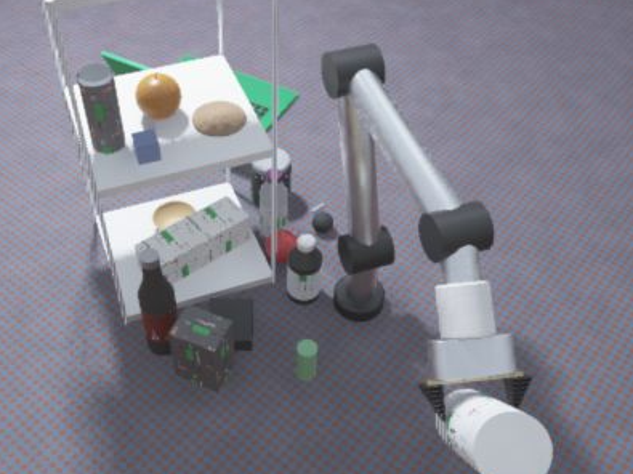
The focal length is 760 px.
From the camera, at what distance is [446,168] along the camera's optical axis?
5.422ft

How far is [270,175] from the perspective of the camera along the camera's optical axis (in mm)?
1377

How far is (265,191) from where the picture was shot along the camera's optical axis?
1.396m

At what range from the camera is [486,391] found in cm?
128.1

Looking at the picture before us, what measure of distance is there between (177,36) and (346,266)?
97.7cm

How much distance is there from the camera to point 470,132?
1740mm

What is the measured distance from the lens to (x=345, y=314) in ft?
4.451

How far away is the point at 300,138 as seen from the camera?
170.1 centimetres

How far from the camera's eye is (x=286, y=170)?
4.869 feet

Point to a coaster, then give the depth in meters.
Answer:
(218, 119), 1.215 meters

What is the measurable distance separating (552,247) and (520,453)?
724mm

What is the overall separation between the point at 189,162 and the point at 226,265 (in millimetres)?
318

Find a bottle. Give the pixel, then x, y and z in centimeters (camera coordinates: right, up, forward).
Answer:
(303,271), at (-2.3, -6.0, 131.4)

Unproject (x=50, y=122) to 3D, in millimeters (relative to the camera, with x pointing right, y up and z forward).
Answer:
(-608, 262, 1702)

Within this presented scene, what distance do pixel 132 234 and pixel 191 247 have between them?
0.171 meters

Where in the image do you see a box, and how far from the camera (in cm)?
(202, 348), 116.8 cm

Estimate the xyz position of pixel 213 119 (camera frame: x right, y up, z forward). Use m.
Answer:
(-0.165, 0.189, 1.214)

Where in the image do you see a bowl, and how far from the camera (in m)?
(170, 213), 1.489 m
